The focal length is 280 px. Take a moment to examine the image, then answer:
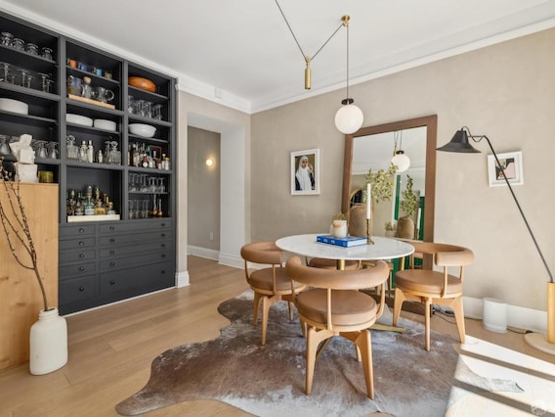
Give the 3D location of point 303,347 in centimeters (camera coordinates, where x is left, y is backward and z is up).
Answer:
(-21, -218, -109)

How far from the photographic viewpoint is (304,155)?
13.3ft

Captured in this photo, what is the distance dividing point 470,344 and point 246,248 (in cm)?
196

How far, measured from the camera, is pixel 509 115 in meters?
2.51

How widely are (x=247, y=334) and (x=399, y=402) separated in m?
1.28

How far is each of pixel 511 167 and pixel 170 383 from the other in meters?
3.26

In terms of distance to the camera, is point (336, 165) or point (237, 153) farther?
point (237, 153)

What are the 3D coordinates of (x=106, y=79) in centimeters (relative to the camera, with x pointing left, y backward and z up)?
(191, -317, 144)

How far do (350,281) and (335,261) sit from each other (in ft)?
4.51

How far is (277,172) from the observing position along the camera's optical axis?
174 inches

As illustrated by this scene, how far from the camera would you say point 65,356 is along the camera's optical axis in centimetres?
203

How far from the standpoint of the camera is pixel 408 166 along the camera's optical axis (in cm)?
305

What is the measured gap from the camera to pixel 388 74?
10.7 ft

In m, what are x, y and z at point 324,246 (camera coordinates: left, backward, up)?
(-0.38, -2.20, -0.30)

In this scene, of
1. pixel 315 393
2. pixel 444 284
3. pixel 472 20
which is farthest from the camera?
pixel 472 20

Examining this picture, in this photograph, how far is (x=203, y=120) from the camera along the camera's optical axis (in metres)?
4.32

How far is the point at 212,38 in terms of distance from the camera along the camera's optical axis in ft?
9.66

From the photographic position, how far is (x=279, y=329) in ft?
8.23

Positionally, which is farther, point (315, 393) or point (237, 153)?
point (237, 153)

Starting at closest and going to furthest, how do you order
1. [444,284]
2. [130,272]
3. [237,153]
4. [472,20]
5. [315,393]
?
[315,393], [444,284], [472,20], [130,272], [237,153]

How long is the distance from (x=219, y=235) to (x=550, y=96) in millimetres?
4873

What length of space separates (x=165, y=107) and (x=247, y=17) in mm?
1825

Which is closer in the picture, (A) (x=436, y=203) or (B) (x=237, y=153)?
(A) (x=436, y=203)
